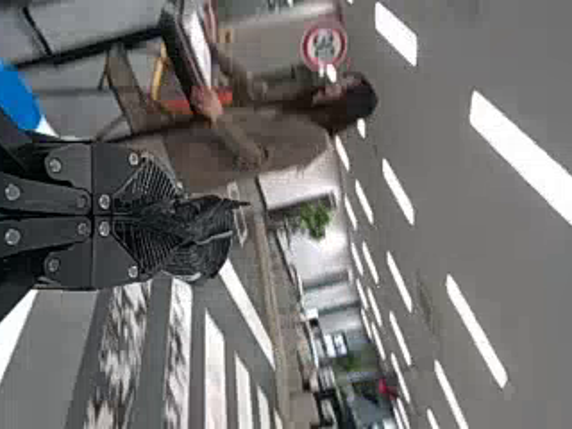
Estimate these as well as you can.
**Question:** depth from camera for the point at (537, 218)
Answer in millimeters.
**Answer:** 2649 mm.

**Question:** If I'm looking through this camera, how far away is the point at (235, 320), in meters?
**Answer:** 4.858 m.

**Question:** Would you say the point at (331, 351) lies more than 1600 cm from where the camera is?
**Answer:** No.

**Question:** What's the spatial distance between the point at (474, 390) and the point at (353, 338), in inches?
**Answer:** 163.3 in.

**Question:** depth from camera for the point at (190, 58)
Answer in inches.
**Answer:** 50.1 in.

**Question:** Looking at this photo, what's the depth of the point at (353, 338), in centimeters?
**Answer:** 832.3 cm.

